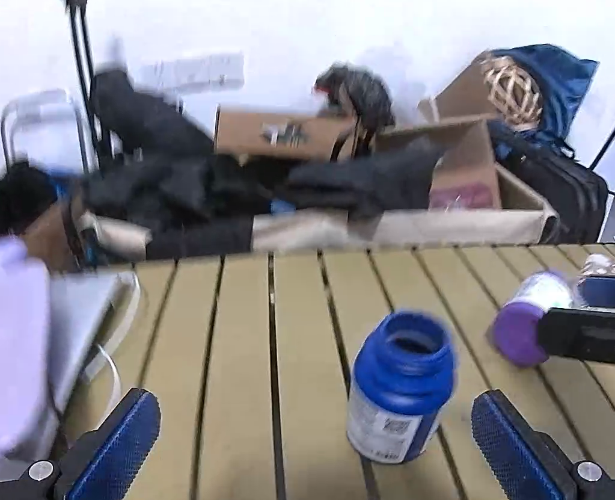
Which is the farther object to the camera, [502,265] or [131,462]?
[502,265]

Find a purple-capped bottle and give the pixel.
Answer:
(534,317)

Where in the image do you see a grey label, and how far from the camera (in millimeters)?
[382,433], 198 millimeters

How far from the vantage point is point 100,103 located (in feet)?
2.026

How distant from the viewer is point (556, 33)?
772 mm

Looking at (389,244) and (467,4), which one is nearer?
(389,244)

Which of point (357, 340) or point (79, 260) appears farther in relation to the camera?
point (79, 260)

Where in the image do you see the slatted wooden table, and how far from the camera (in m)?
(245, 359), 0.308 m

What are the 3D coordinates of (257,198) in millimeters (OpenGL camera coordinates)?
(-78, 81, -570)

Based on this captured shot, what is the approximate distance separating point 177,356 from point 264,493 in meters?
0.155

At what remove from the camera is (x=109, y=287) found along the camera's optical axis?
0.364m

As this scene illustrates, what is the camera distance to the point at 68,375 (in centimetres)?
25.6

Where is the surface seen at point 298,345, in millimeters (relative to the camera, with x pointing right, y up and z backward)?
(-8, -84, -322)

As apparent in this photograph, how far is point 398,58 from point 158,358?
78.3 cm

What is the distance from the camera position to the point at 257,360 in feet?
1.009

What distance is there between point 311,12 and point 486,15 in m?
0.468

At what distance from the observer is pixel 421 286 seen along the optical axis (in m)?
0.392

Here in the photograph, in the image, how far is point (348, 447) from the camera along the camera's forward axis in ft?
0.763

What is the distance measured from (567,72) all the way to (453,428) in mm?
934

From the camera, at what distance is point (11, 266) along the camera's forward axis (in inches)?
12.69
